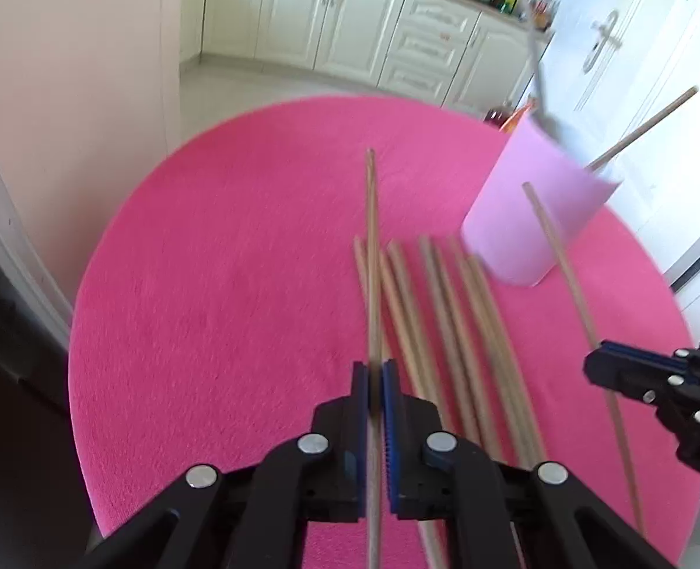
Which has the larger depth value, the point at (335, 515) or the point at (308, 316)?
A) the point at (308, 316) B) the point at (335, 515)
A
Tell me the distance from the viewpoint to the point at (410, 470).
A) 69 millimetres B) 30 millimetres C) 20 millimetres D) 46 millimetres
A
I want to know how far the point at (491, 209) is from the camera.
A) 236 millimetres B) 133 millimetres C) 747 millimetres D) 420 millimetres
A
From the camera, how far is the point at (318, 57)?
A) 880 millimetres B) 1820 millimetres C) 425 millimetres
B
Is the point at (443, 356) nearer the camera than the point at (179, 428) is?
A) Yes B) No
B
